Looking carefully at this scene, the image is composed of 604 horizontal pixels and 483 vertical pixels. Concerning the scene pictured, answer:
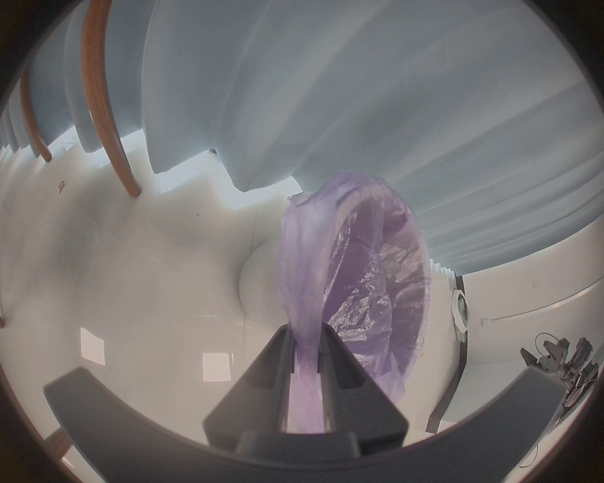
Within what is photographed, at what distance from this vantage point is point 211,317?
25.9 cm

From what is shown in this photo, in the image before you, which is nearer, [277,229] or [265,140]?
[265,140]

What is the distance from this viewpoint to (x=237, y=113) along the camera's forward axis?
0.694ft

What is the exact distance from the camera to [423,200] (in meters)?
0.376

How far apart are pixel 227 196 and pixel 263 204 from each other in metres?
0.087

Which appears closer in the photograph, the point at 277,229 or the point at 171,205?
the point at 171,205

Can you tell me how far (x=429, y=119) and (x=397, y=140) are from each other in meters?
0.068

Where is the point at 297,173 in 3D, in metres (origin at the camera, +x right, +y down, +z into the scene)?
(-0.009, -0.168, 0.379)

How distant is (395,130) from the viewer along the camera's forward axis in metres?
0.224

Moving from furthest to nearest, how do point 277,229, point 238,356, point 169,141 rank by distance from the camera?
point 277,229 > point 238,356 > point 169,141

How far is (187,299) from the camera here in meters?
0.245

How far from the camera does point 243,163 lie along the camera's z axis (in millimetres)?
256

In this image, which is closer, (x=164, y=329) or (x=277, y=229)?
(x=164, y=329)

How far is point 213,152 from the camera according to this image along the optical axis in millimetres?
339

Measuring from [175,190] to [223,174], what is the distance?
0.116 m

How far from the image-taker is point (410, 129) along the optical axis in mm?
210

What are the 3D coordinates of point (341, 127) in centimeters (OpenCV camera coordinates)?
(7.1, -20.6, 25.1)

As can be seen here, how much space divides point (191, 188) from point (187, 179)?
27 millimetres

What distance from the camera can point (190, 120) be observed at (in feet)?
0.635

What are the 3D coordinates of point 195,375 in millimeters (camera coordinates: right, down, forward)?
(-196, 247, 212)

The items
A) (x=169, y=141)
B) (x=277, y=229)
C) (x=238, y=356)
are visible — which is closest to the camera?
(x=169, y=141)

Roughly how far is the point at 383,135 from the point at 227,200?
34.0 centimetres

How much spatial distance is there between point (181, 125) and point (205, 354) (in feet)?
1.309
